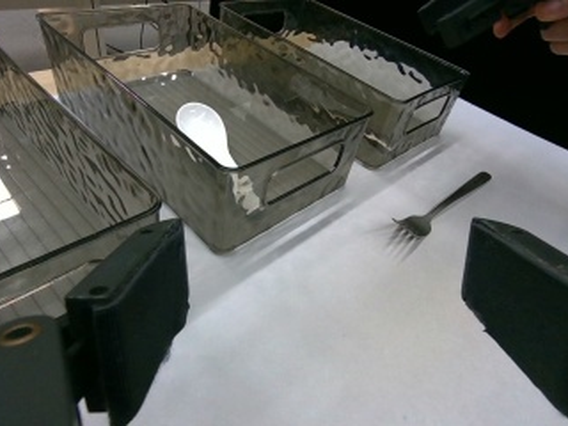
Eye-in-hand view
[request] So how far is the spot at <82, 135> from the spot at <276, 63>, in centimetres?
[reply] Around 19.7 centimetres.
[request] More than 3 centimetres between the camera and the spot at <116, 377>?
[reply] Yep
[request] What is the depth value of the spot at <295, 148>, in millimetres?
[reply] Close to 249 millimetres.
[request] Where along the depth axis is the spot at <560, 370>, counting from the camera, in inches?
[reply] Depth: 2.7 inches.
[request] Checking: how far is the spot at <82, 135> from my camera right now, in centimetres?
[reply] Looks like 23.1 centimetres.
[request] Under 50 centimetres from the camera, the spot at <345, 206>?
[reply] Yep
